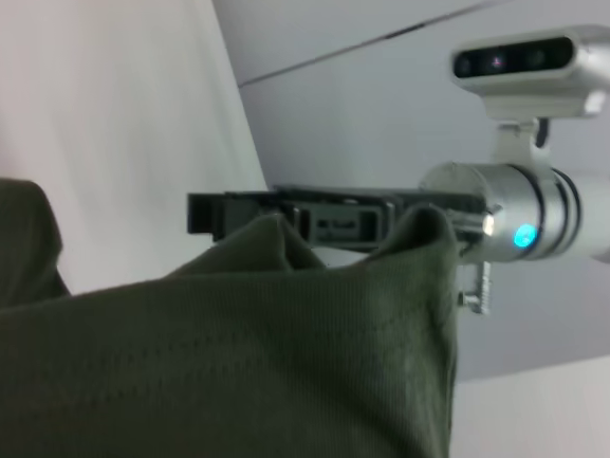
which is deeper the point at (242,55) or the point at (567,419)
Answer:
the point at (567,419)
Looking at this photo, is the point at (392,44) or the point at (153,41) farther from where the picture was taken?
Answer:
the point at (392,44)
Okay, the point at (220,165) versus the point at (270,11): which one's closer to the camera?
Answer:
the point at (220,165)
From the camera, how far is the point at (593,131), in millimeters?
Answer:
632 mm
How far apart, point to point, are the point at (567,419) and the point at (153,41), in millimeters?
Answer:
676 mm
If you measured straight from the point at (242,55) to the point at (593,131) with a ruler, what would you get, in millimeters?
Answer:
362 mm
